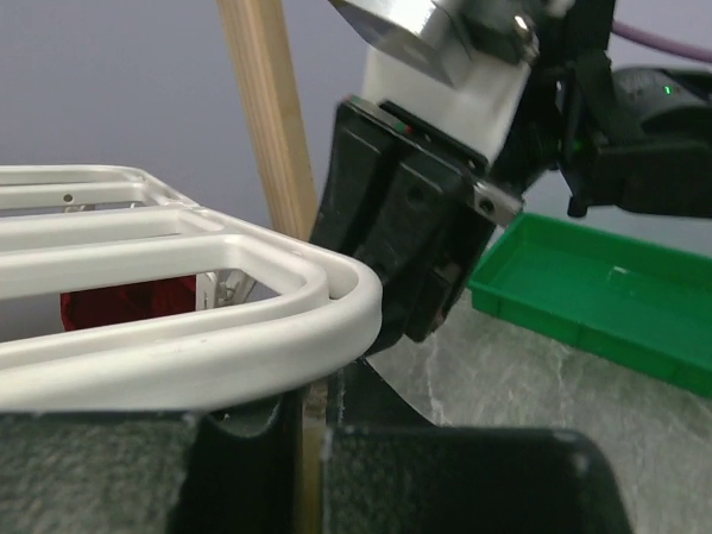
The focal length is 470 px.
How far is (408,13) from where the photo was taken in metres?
0.128

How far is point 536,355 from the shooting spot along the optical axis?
0.692 meters

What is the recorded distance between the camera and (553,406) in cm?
62.0

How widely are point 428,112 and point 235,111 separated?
0.489m

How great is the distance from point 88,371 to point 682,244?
889 millimetres

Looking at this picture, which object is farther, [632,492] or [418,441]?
[632,492]

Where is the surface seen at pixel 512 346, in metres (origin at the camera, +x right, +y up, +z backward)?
(0.239, -0.121, -0.710)

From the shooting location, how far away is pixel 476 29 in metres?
0.133

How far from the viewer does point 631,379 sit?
0.640m

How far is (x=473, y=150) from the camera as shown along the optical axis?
0.554 feet

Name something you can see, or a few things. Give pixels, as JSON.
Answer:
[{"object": "dark red garment", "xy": [121, 306]}]

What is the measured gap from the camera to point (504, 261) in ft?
2.794

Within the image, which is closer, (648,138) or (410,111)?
(410,111)

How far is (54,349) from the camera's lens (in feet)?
0.248

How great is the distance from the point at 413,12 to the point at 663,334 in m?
0.745

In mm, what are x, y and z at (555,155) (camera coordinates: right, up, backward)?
(104, 58, -246)

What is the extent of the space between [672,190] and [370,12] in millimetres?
178

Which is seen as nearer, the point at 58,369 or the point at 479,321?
the point at 58,369
